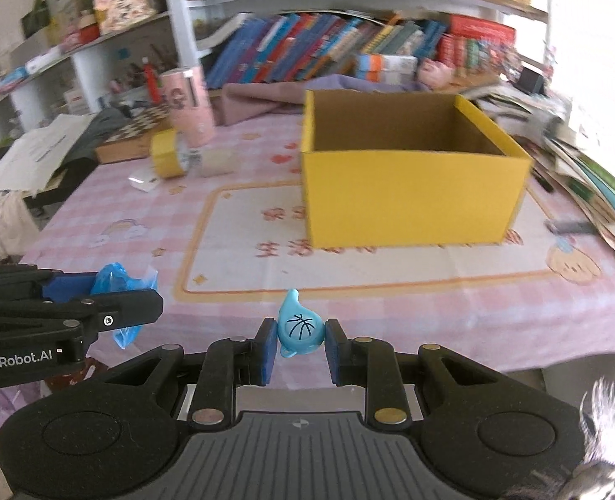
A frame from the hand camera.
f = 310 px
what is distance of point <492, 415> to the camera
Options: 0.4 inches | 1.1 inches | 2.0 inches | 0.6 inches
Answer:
2.0 inches
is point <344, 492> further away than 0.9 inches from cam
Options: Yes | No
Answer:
Yes
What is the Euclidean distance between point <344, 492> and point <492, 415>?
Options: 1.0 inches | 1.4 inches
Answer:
1.4 inches
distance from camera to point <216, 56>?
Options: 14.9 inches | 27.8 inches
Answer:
27.8 inches
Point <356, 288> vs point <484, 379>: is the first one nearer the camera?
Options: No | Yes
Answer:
No
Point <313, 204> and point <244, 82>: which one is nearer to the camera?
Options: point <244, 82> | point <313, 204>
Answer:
point <313, 204>
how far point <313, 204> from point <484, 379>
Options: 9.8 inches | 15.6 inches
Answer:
9.8 inches
